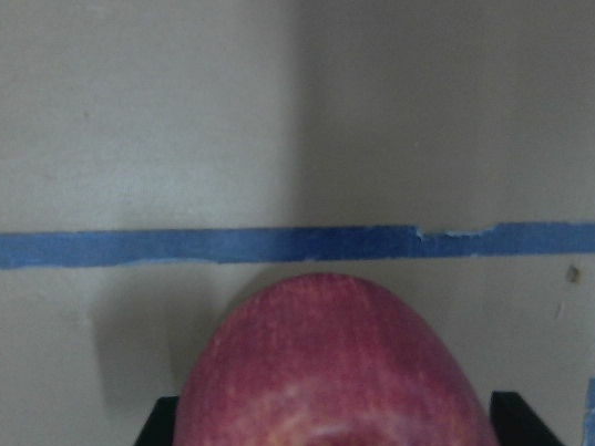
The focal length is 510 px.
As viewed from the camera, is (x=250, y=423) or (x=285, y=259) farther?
(x=285, y=259)

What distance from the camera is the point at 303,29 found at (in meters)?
0.131

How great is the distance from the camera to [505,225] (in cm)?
14.9

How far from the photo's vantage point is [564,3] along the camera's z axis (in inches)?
5.35

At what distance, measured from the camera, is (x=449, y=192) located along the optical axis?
0.145m

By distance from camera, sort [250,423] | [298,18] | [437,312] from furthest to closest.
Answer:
[437,312]
[298,18]
[250,423]

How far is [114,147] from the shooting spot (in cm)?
13.4

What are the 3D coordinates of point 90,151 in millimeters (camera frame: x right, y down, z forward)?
(-54, -19, 133)

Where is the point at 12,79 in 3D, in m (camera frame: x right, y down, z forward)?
(-0.071, -0.036, 0.127)

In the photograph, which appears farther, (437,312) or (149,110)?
(437,312)

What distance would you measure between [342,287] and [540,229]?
63 mm

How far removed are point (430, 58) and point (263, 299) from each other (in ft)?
0.254

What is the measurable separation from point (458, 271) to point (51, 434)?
5.08 inches

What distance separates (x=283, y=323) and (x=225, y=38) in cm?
7.3

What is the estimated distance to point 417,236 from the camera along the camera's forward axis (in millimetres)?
147

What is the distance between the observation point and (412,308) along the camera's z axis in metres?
0.150

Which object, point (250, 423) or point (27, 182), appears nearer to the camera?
point (250, 423)

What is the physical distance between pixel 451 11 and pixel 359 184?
5.1 centimetres

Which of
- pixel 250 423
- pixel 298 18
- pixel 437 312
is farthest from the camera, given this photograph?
pixel 437 312

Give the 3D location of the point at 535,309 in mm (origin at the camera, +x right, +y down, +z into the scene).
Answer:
(72, 26, 156)

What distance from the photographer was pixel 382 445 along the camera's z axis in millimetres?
102

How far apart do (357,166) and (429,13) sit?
4.3cm

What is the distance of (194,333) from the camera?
148mm
